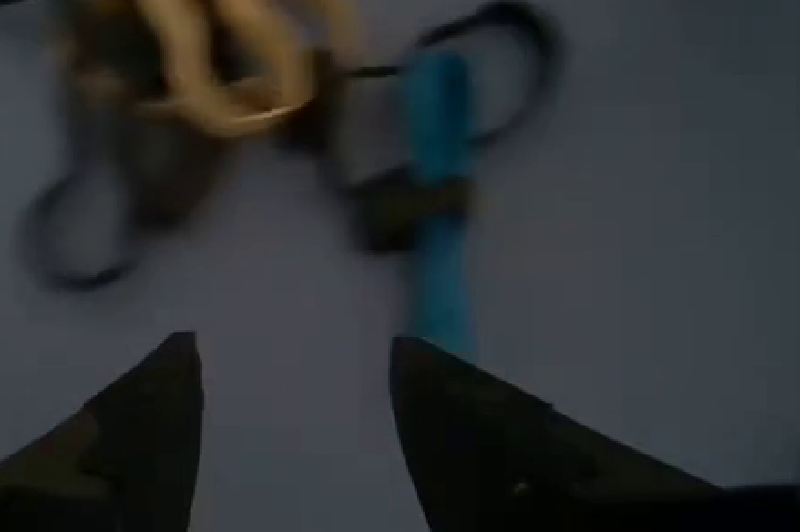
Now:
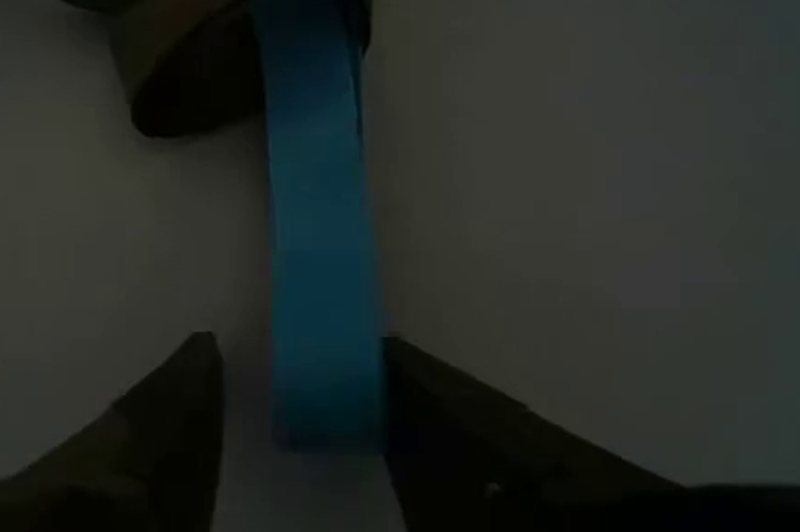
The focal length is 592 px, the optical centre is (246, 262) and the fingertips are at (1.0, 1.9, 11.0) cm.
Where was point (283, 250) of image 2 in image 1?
[421, 316]
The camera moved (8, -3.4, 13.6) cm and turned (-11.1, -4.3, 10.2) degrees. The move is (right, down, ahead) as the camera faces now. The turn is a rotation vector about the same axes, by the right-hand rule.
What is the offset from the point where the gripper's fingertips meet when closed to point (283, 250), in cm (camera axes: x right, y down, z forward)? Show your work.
Match in image 1: (421, 316)
Lens distortion: small
Without the rotation = (421, 316) rotated by (11.1, 4.3, -10.2) degrees = (468, 164)
Disparity in x = 468 − 283 = 185 px
Pixels from centre = 468 − 246 = 222 px
Depth = (focal length × move right − pixels from centre × move ahead) ÷ disparity = (592 × 8 − 222 × 13.6) ÷ 185 = (4736 − 3019.2) ÷ 185 = 1716.8 ÷ 185 = 9.3 cm
Right of the camera = (x − centre x) × depth ÷ focal length = (283 − 246) × 9.3 ÷ 592 = 0.6 cm
Down from the camera = (y − centre y) × depth ÷ focal length = (250 − 262) × 9.3 ÷ 592 = -0.2 cm
Offset = (right, down, depth) − fingertips = (0.6, -0.2, 9.3) − (1.0, 1.9, 11.0) = (-0.4, -2.1, -1.7) cm
Between the fingers? no
